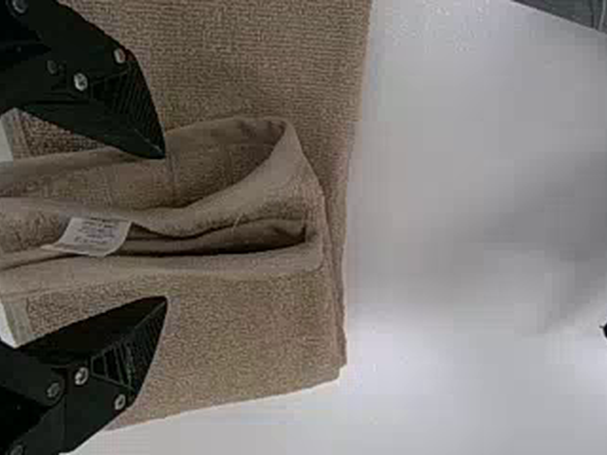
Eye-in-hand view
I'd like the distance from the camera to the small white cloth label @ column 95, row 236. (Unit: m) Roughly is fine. 0.21
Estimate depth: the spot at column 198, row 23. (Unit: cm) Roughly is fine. 20
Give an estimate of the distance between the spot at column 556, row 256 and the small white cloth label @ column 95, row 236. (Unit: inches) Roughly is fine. 13
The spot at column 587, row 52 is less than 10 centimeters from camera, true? no
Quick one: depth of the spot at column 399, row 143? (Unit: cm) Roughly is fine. 25
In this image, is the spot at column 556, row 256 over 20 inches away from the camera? no
